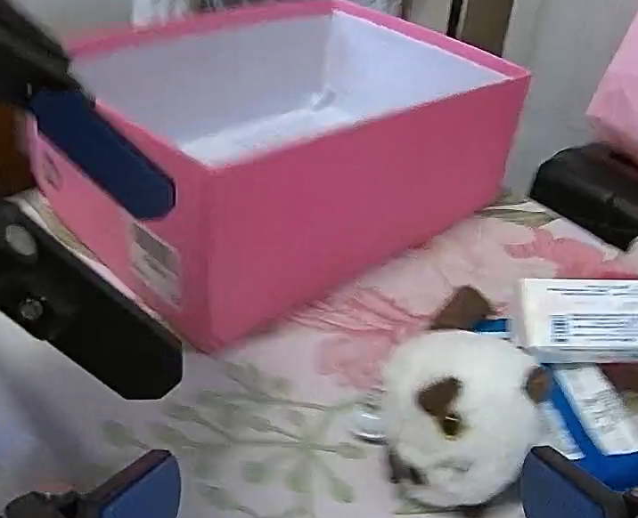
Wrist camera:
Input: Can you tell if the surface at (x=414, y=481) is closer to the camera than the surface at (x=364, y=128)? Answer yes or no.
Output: Yes.
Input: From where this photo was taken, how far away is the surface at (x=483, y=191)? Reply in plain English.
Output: Depth: 18.8 inches.
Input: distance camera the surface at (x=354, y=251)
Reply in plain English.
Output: 15.3 inches from the camera.
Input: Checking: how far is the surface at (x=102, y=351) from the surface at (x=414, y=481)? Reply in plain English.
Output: They're about 6.5 inches apart.
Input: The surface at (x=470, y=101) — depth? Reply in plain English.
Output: Roughly 15.7 inches from the viewpoint.
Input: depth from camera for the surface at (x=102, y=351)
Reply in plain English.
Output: It's roughly 5.3 inches from the lens.
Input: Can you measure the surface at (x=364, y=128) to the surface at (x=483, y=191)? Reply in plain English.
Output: Roughly 6.9 inches.
